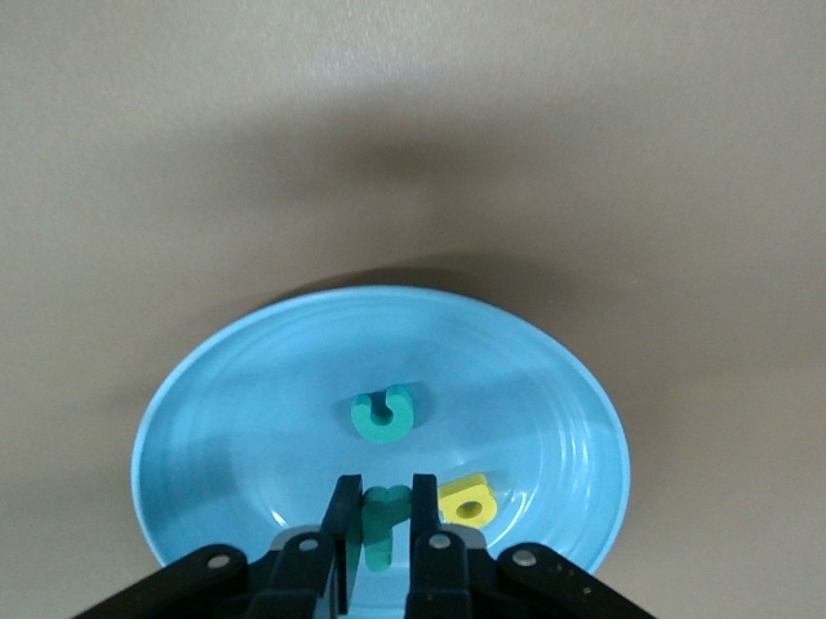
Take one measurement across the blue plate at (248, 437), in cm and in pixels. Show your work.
Real size: about 17.4 cm
Opposite edges: (142, 422), (622, 431)
Apparent size = sqrt((622 - 142)^2 + (431 - 422)^2) = 480 px
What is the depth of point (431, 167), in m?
0.171
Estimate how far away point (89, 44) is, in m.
0.151
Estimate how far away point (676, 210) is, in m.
0.181
